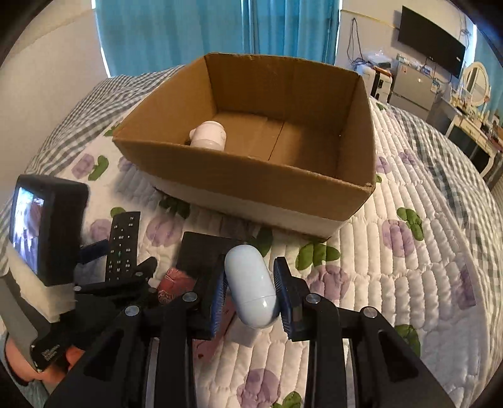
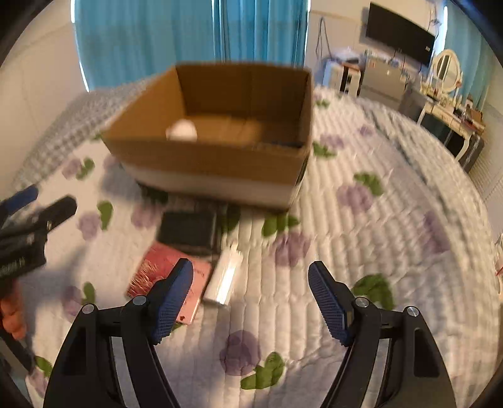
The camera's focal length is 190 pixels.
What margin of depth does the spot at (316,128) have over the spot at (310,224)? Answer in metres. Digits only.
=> 0.093
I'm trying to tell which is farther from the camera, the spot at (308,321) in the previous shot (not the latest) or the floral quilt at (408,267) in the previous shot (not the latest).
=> floral quilt at (408,267) in the previous shot (not the latest)
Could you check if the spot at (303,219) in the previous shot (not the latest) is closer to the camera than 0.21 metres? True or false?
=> True
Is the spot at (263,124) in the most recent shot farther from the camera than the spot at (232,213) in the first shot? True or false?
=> True
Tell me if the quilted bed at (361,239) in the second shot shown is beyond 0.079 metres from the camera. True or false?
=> True
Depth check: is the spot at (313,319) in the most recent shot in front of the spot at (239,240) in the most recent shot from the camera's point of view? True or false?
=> True
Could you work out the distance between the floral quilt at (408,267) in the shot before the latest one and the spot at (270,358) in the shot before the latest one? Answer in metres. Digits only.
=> 0.158
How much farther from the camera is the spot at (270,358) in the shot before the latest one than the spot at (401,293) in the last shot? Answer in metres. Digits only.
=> 0.025
